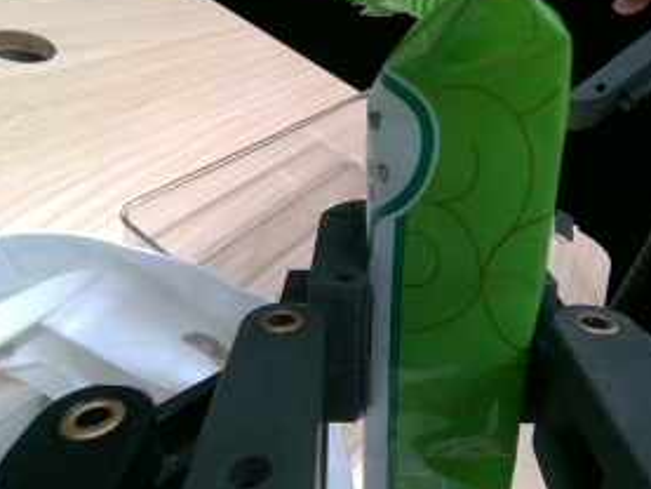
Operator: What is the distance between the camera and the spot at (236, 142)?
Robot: Approx. 434 mm
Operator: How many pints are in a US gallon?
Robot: 8 pints
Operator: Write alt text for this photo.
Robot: A black robotic gripper holds a shiny green packet above a light wooden table with a clear plastic container on it.
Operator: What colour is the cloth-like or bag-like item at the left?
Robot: It is white.
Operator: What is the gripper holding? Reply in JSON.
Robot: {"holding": "green packet"}
